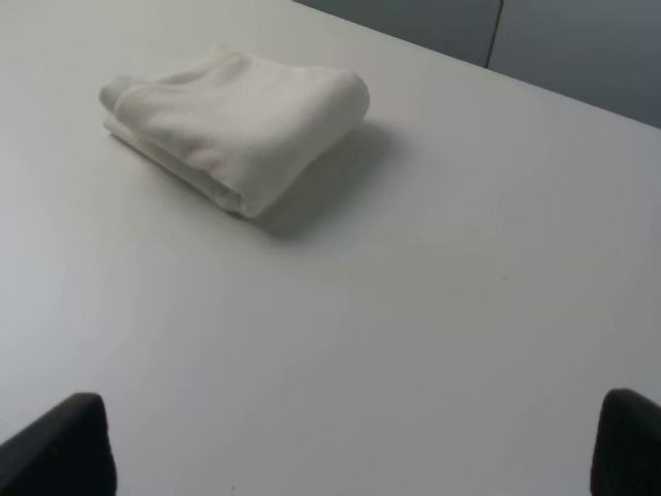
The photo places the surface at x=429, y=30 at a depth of 799 mm.
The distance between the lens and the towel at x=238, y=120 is 507 mm.
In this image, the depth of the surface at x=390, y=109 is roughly 611 mm.
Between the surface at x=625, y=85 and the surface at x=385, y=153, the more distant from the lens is the surface at x=625, y=85.
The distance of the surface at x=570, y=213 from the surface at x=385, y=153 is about 165 mm.
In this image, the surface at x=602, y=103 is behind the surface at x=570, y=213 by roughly 215 mm.
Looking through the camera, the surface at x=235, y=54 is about 605 mm away.
